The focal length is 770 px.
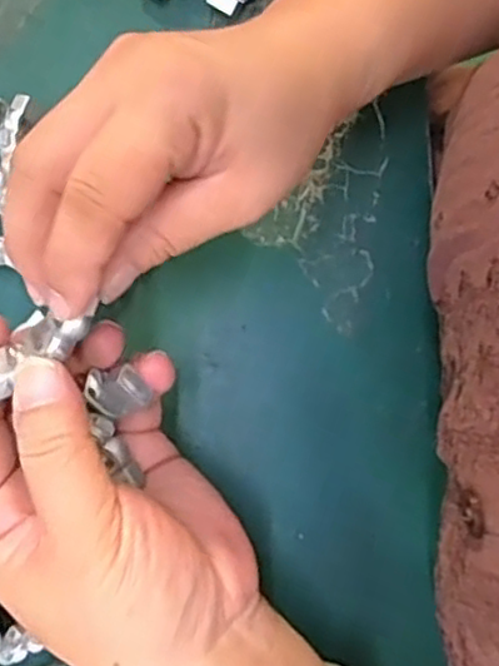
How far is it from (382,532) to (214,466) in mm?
71

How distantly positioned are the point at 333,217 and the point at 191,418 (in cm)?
10.2

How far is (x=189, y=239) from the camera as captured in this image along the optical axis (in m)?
0.24

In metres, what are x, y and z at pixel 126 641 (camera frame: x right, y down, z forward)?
(-0.034, 0.082, 0.232)

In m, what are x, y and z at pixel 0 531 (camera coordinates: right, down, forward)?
(-0.076, 0.058, 0.249)

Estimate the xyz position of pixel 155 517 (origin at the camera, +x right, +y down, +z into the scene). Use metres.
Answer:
(-0.028, 0.052, 0.239)

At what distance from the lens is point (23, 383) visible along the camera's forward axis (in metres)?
0.23

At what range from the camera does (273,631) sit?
0.864 ft

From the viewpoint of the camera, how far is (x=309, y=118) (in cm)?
23.2

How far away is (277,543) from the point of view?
319 millimetres

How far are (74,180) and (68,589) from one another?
0.11 meters

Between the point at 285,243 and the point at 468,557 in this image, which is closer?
the point at 468,557

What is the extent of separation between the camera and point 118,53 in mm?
215

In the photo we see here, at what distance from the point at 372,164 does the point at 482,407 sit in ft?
0.45

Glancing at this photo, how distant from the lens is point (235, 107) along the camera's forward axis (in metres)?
0.21

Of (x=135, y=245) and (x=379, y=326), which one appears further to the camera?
(x=379, y=326)

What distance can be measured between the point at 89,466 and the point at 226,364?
10.4 centimetres

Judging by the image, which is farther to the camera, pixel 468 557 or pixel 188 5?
pixel 188 5

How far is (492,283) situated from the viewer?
0.23 m

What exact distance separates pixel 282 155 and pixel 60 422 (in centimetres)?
10.1

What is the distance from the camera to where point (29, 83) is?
32.9 centimetres
